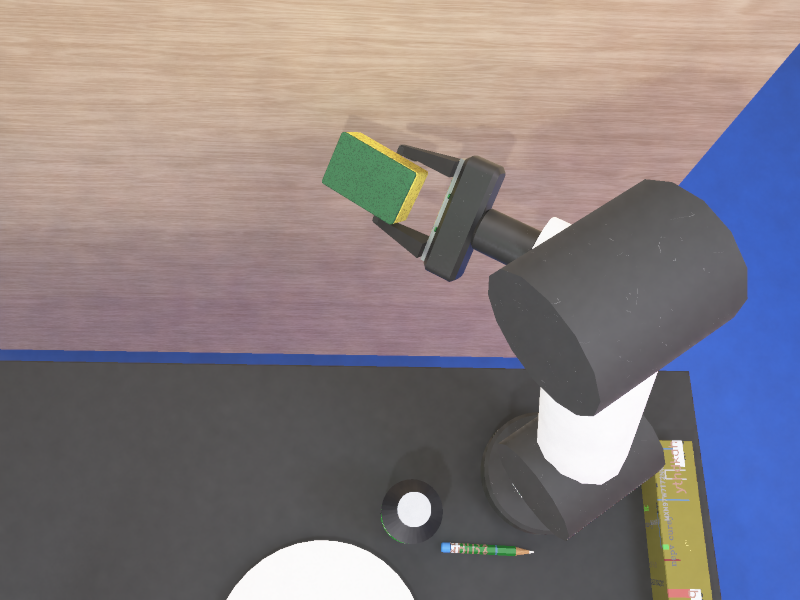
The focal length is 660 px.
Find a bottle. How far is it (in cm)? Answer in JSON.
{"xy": [411, 511], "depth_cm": 59.1}
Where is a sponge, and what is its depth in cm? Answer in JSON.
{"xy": [374, 177], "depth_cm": 63.5}
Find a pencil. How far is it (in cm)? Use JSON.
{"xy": [482, 549], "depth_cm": 70.4}
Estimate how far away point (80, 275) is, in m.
1.161
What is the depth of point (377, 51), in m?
0.621
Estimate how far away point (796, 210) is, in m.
1.827
